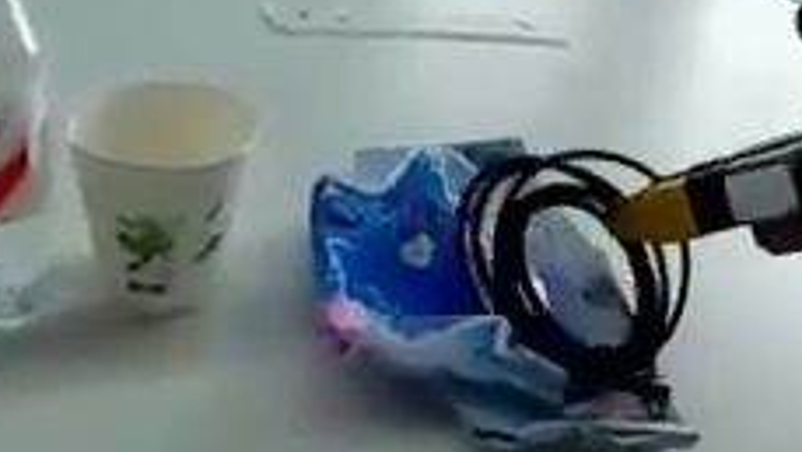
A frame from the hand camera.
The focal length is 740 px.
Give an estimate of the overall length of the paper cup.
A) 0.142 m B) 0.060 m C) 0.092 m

C)

